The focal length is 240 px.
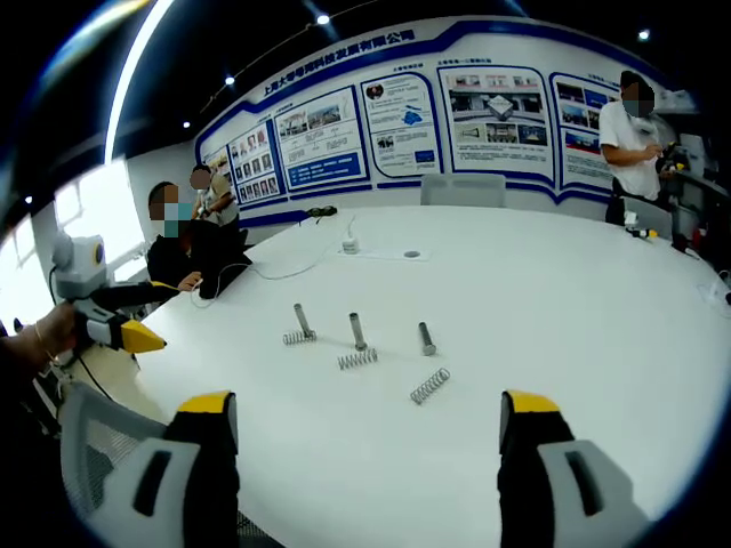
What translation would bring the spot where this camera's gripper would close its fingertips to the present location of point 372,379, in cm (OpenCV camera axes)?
(0.0, 5.8, 15.3)

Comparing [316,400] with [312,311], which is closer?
[316,400]

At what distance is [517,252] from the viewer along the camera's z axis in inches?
20.41

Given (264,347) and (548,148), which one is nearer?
(264,347)

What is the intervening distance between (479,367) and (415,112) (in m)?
2.239

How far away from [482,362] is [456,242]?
42.7 cm

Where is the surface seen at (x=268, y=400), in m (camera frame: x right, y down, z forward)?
(-0.129, 0.151, 0.263)

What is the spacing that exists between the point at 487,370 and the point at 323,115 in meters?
2.743

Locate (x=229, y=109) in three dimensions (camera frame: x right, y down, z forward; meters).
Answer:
(-2.162, -2.671, 2.490)

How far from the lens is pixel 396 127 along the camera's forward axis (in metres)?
1.905

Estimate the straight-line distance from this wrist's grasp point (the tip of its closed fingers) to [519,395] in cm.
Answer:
7.6

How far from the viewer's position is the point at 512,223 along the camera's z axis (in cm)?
73.4

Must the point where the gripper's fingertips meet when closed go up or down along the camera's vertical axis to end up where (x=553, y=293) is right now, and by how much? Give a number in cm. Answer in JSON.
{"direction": "up", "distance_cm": 4.1}

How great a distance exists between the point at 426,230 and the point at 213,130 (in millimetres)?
4273

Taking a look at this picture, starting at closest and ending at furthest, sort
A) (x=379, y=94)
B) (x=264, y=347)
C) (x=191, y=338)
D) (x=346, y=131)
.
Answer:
1. (x=264, y=347)
2. (x=191, y=338)
3. (x=379, y=94)
4. (x=346, y=131)

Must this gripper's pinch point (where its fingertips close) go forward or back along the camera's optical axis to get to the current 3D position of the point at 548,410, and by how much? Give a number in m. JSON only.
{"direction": "back", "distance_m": 0.059}

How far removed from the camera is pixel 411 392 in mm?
253

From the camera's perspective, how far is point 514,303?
1.169ft

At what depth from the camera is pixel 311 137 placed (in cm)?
231.2

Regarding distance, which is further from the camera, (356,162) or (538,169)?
(356,162)

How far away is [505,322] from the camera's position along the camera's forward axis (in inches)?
12.68

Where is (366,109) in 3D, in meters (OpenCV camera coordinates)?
(-0.036, -1.702, 1.911)

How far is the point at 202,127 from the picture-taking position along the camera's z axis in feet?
9.467

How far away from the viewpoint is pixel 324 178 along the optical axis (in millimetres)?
2531

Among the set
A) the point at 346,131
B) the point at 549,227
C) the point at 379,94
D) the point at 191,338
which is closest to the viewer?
the point at 191,338

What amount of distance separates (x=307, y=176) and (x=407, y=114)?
1379 mm

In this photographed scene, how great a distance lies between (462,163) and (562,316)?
1.974 meters
